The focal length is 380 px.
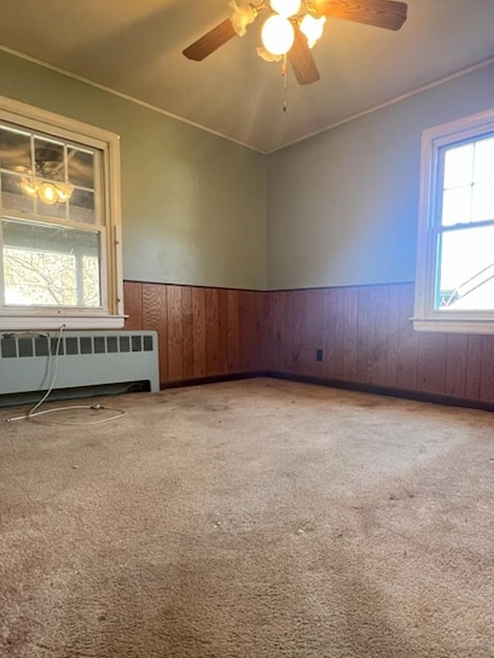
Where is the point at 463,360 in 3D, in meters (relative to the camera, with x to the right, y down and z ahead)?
(1.60, 0.24, 2.59)

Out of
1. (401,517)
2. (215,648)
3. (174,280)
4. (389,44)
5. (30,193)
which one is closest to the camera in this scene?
(215,648)

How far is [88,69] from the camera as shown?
307 centimetres

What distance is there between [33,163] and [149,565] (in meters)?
3.06

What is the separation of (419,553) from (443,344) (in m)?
2.18

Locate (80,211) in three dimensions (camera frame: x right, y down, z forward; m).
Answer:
(-1.26, -0.88, 3.24)

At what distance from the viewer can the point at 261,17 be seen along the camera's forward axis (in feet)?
7.99

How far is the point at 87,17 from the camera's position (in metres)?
2.56

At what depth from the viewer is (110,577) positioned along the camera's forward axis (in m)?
0.87

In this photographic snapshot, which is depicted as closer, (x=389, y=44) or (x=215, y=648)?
(x=215, y=648)

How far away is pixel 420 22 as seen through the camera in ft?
7.52

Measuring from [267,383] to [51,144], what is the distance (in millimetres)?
2598

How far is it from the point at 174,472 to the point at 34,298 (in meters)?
2.14

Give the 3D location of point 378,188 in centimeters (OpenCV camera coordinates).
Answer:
(114, -116, 319)

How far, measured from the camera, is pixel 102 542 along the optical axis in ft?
3.35

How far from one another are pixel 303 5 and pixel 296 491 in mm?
2265

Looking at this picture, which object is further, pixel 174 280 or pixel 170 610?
pixel 174 280

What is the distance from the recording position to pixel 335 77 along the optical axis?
2.89m

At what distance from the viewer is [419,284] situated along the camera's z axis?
2.87 meters

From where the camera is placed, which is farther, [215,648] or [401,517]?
[401,517]

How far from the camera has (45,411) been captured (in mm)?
2671

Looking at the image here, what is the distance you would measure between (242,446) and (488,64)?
298 cm

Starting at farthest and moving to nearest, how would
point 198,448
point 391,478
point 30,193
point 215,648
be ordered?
1. point 30,193
2. point 198,448
3. point 391,478
4. point 215,648
